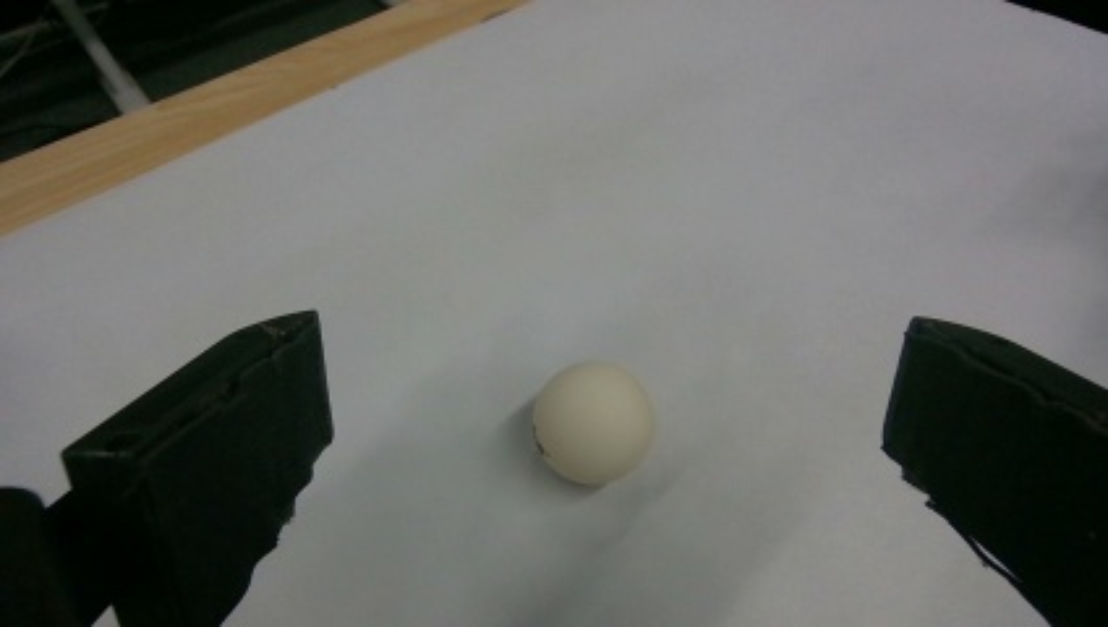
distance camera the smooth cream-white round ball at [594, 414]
174 millimeters

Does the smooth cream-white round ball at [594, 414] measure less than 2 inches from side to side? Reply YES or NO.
YES

